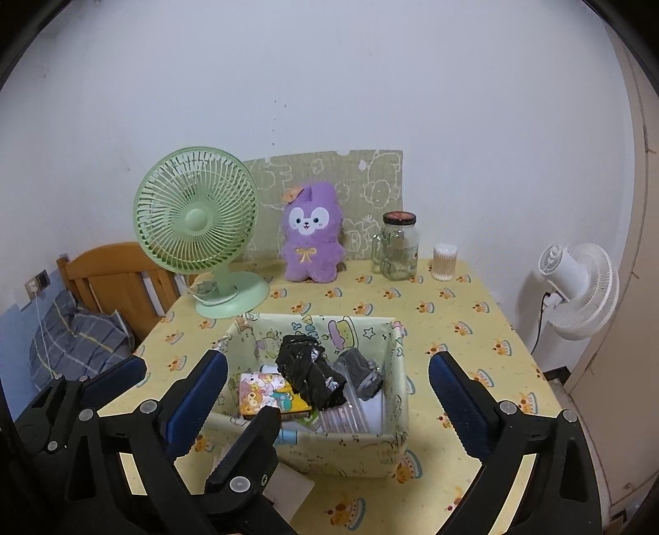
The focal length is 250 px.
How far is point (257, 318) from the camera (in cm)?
30.2
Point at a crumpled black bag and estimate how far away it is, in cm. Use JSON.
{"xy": [309, 379], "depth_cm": 22.9}
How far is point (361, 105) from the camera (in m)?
0.47
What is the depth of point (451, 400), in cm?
8.6
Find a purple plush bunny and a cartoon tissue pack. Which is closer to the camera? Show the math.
Purple plush bunny: pixel (313, 235), depth ≈ 52.9 cm
Cartoon tissue pack: pixel (268, 391), depth ≈ 24.3 cm
Depths: 24.3 < 52.9
Closer to the camera: cartoon tissue pack
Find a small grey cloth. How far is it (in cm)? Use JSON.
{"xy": [363, 371], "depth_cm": 27.0}
